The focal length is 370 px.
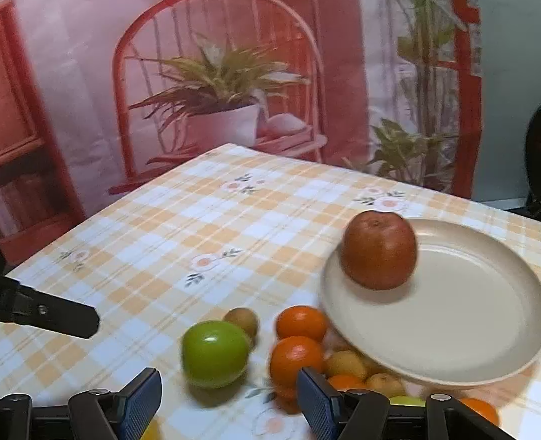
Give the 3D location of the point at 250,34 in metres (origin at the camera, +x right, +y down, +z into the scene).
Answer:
(-0.029, -0.358, 0.657)

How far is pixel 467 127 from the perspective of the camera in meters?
0.905

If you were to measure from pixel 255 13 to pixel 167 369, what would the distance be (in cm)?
64.2

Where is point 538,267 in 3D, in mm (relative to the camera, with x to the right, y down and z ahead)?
(278, 34, 312)

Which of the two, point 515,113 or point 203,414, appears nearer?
point 203,414

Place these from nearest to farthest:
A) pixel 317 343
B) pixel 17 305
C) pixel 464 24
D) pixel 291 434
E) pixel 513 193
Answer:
pixel 17 305
pixel 291 434
pixel 317 343
pixel 464 24
pixel 513 193

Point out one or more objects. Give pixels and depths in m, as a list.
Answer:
- green apple (215, 353): 0.218 m
- cream plate (471, 337): 0.245 m

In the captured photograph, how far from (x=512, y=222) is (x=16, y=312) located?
1.583 feet

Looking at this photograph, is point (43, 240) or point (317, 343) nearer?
point (317, 343)

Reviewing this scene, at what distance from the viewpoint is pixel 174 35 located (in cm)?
61.2

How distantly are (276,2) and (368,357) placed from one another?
664 millimetres

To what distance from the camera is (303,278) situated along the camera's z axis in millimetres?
334

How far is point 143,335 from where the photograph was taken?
0.287 metres

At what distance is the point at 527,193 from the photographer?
1.419 meters

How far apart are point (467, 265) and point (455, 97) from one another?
720 mm

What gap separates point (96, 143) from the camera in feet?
2.122

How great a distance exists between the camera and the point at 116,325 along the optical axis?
300mm

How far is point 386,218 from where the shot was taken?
292mm
